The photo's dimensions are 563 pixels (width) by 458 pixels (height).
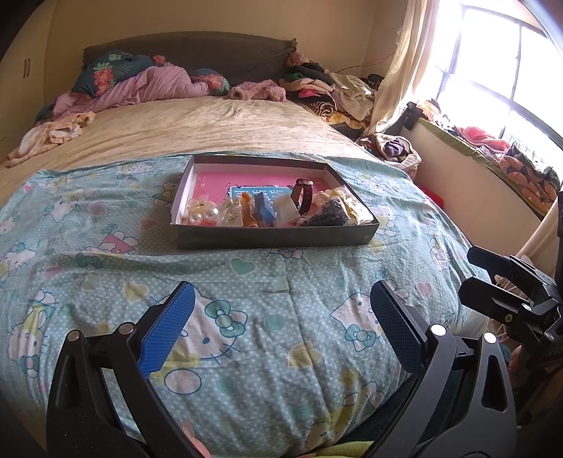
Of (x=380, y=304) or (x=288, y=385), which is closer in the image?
(x=380, y=304)

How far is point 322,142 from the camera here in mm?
765

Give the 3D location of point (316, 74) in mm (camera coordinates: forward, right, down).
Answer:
(1553, 310, -1319)

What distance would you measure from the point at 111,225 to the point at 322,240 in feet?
1.051

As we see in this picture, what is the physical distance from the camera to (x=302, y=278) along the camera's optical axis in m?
0.268

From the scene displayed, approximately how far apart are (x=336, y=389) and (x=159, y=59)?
6.870 feet

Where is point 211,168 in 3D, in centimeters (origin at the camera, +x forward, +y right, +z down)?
(42.2, -14.4, -11.6)

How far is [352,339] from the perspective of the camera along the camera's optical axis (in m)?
0.209

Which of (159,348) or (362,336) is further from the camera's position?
(362,336)

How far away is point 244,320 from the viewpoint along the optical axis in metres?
0.207

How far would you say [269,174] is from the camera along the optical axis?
18.00 inches

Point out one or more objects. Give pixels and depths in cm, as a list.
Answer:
- box (274, 237): 27.6 cm

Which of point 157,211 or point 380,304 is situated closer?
point 380,304

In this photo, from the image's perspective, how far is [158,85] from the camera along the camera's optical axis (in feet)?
3.359

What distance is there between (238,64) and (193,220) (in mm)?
1959

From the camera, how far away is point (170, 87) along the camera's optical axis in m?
1.082

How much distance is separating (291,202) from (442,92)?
8.568ft

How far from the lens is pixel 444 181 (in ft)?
4.569
